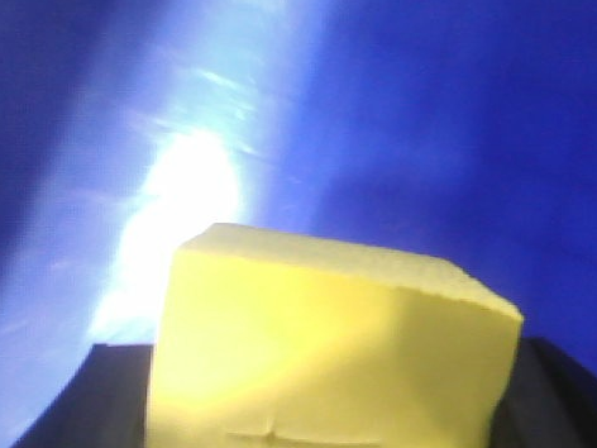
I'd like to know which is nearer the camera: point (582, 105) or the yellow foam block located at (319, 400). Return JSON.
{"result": "yellow foam block located at (319, 400)"}
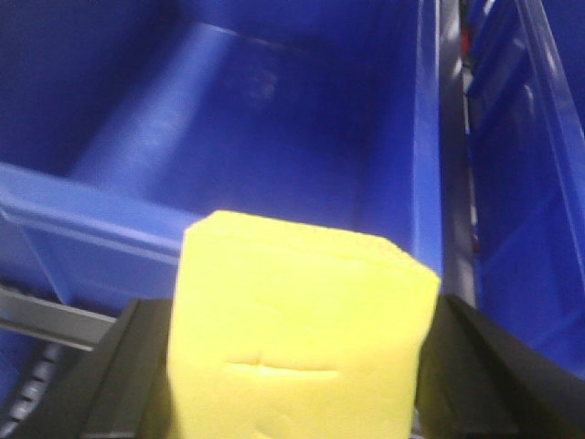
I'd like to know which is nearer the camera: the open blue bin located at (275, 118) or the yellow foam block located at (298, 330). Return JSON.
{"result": "yellow foam block"}
